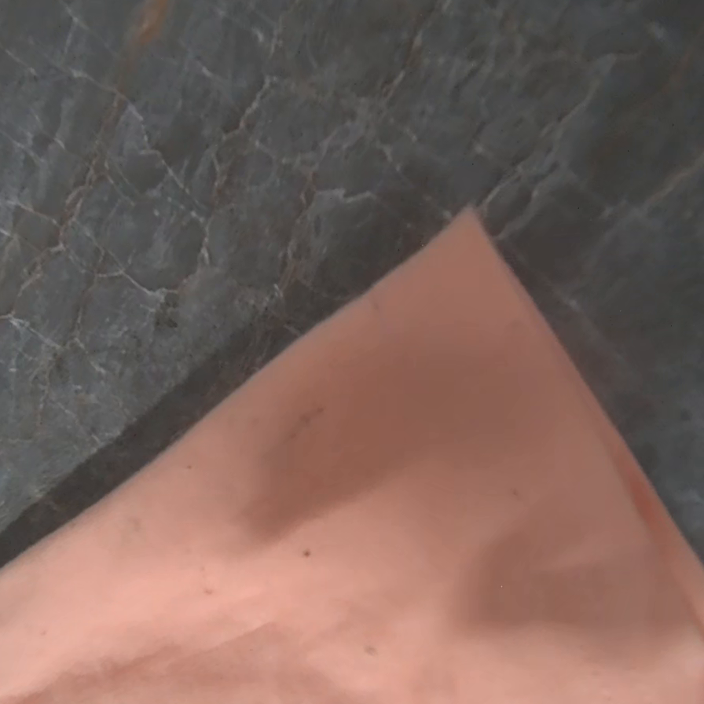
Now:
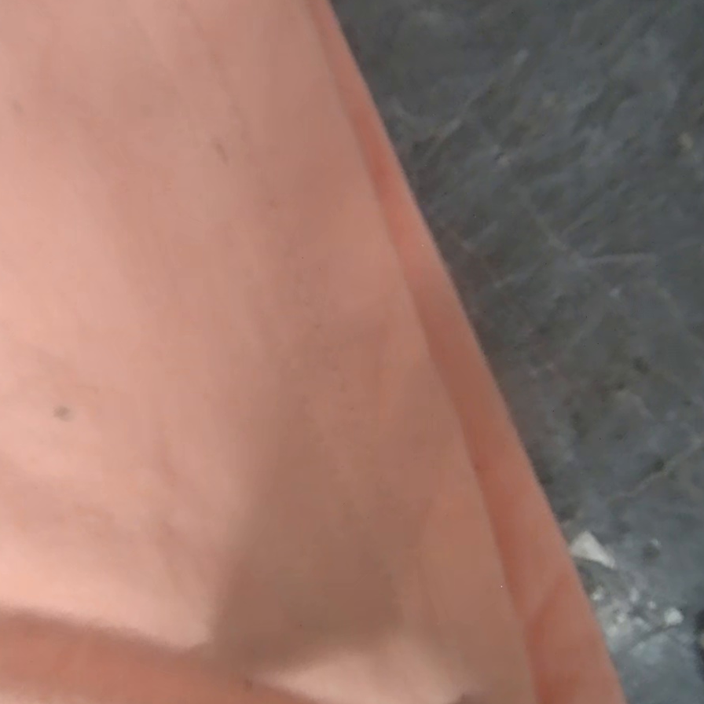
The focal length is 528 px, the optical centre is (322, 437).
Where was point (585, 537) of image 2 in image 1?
out of view
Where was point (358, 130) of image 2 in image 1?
[662, 510]
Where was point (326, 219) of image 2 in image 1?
[636, 570]
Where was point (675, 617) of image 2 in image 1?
out of view
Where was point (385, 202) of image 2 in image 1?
[688, 559]
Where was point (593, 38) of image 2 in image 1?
out of view
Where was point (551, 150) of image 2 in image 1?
out of view
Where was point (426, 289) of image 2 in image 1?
out of view
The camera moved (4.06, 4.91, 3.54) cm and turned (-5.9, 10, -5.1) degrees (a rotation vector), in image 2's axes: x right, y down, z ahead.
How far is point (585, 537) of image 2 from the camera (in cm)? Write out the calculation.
Same point in image 1: out of view, so can't triangulate
Estimated depth: about 8.5 cm
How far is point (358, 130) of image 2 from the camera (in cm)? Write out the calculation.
Same point in image 1: (662, 510)
Lens distortion: small, but non-square pixels can throw off triangulation
Estimated depth: about 7.7 cm
